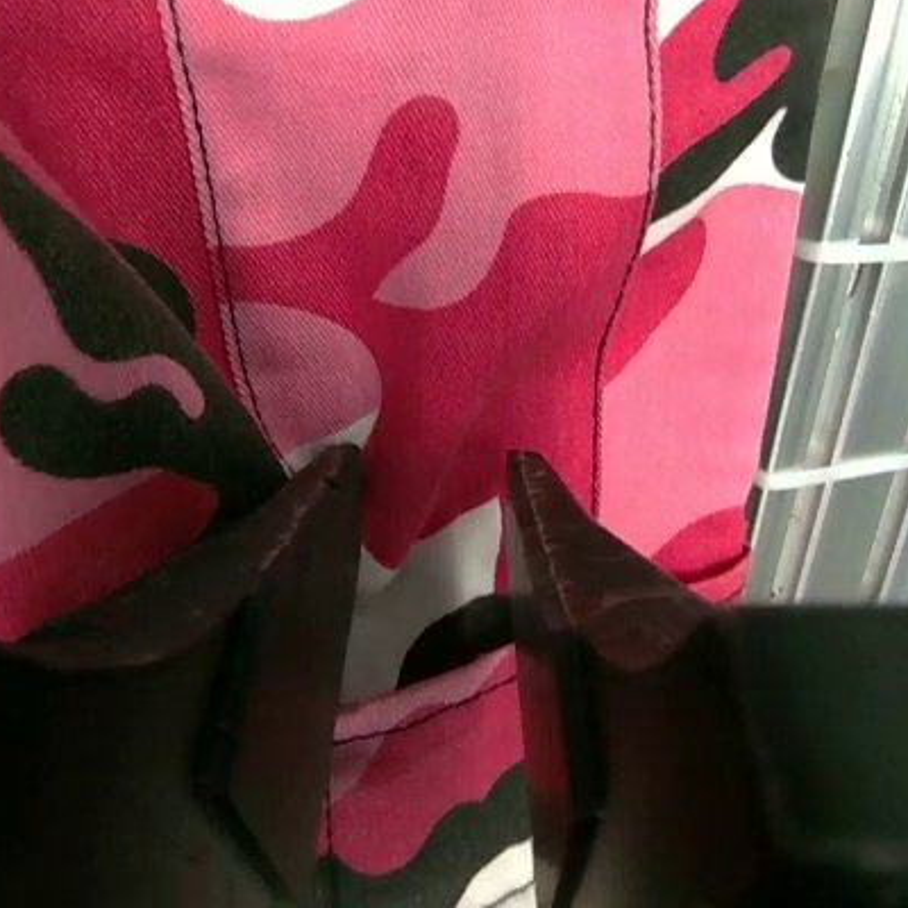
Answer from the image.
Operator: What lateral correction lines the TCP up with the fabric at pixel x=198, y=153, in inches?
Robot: 1.3 in to the left
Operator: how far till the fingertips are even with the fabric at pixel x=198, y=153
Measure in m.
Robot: Approx. 0.017 m
